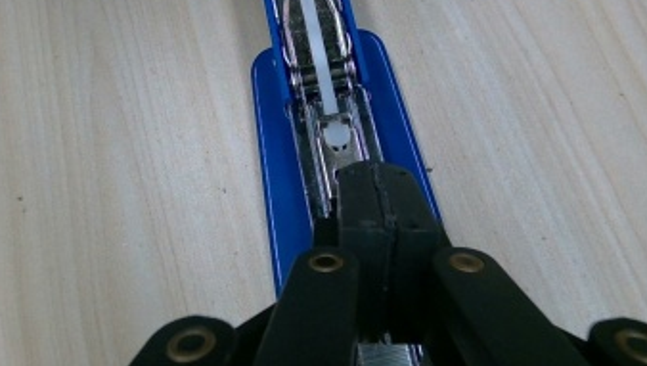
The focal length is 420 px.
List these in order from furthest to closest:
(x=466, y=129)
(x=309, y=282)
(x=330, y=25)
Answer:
(x=466, y=129)
(x=330, y=25)
(x=309, y=282)

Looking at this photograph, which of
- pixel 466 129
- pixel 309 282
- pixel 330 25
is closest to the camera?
pixel 309 282

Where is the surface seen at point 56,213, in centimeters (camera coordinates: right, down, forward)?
(-9.5, 1.1, 15.1)

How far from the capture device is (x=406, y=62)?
0.152 metres

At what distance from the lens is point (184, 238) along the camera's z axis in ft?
0.478

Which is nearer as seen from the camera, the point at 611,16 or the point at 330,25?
the point at 330,25

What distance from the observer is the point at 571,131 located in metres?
0.143

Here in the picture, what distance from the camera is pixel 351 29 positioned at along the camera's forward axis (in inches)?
4.84

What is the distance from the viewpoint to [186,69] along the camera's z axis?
158 millimetres

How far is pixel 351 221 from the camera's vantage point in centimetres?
7.9

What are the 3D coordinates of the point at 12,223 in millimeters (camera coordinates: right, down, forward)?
(-111, 14, 151)

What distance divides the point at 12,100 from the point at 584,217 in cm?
21.3

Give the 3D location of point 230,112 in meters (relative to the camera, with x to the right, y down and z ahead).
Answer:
(-0.034, -0.026, 0.153)

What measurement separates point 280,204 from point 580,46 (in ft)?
0.407

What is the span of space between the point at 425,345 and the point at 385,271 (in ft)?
0.049

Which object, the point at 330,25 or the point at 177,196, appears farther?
the point at 177,196

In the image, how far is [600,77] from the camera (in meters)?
0.146

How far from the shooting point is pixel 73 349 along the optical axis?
14.1 centimetres

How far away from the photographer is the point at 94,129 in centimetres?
15.6

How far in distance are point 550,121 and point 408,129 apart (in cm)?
5.3

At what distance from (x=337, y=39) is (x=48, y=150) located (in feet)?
0.378

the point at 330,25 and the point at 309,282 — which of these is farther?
the point at 330,25

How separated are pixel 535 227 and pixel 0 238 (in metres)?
0.186
